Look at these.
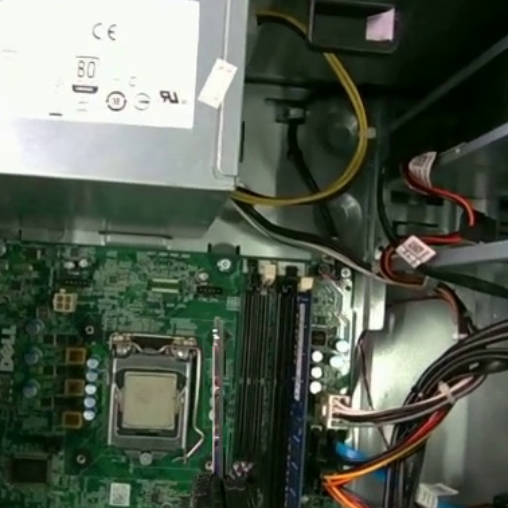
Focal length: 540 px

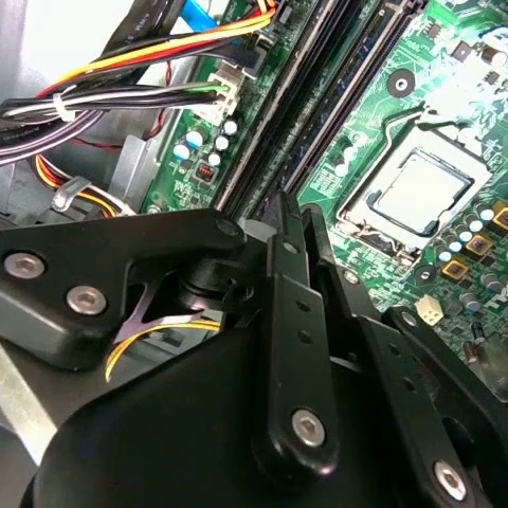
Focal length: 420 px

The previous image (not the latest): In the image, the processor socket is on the left.
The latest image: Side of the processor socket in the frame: right.
